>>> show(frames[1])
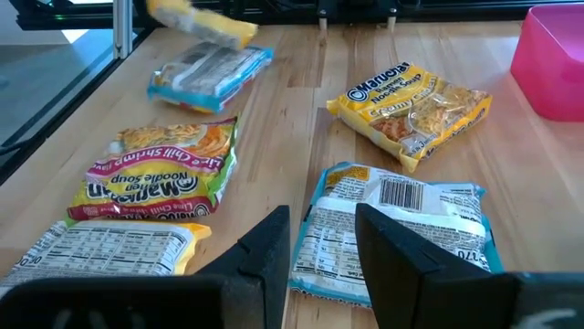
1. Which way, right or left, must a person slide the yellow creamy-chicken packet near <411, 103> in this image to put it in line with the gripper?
left
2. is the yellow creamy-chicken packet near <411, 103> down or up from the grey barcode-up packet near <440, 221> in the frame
up
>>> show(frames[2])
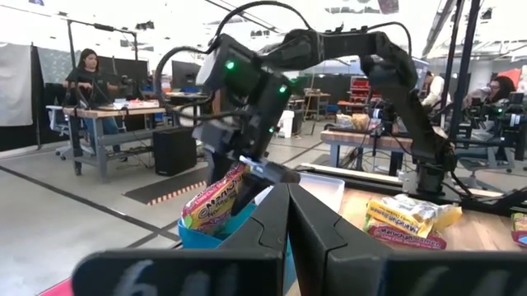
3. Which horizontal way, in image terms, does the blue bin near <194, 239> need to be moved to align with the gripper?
right
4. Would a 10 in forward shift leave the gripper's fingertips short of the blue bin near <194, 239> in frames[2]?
no
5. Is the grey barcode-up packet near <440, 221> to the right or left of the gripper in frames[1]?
right
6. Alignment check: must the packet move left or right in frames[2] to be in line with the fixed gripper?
right
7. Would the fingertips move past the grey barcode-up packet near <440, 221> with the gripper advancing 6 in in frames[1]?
yes
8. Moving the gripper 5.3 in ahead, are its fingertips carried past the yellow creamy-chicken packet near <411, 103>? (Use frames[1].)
no
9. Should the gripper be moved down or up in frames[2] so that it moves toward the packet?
down
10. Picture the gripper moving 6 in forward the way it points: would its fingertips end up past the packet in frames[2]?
no
